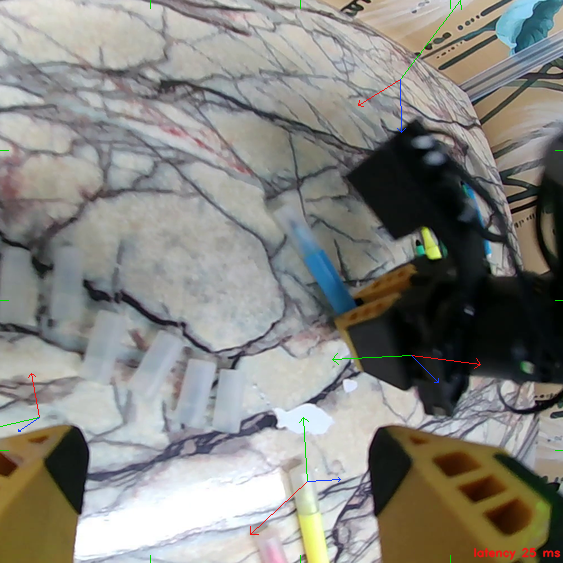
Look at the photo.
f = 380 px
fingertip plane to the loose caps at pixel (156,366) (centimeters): 8
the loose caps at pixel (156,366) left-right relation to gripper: left
